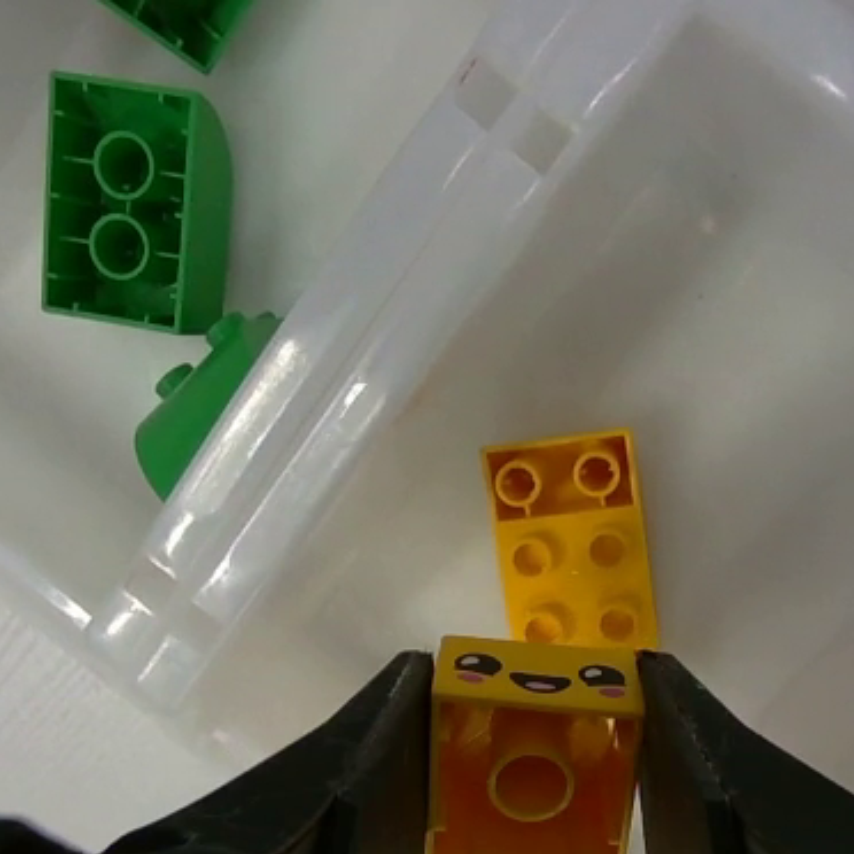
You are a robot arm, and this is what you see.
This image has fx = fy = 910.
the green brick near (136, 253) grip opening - 36 mm
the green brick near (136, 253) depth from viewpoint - 194 mm
